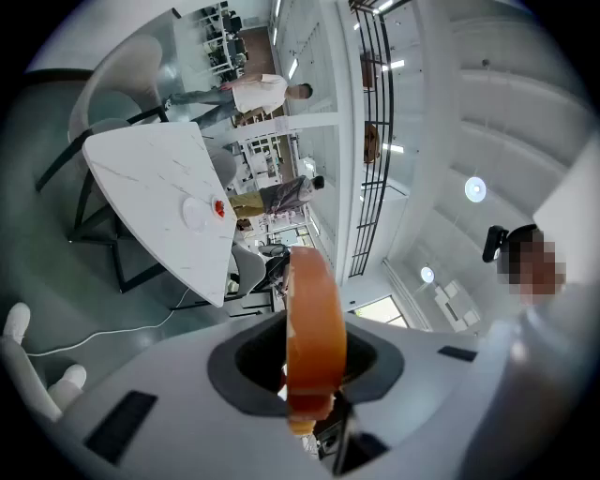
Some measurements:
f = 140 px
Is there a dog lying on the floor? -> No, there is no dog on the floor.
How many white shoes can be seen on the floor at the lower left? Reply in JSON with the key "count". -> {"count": 2}
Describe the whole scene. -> This is a sideways fisheye view of a bright indoor space with a high pale ceiling and a railing on an upper level. A white marbled table holds a pale dish with something small and red, and people are standing beyond it. A large orange piece sticks up in the foreground, and a person with a blurred face is at the right.
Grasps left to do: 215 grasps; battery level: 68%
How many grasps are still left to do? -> There are 215 grasps left to do.
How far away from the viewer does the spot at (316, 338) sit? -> 0.2 ft
